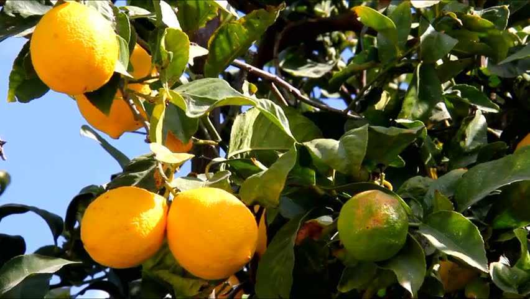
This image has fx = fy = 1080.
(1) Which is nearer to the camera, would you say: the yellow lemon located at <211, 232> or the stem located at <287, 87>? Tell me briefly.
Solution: The yellow lemon, it seems.
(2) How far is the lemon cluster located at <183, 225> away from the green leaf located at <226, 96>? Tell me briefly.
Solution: Close to 0.103 m.
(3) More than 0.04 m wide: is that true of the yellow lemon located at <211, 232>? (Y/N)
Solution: Y
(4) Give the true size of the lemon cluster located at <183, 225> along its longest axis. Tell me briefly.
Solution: close to 0.129 m
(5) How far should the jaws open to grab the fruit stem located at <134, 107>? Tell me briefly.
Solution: I'd estimate 0.005 m.
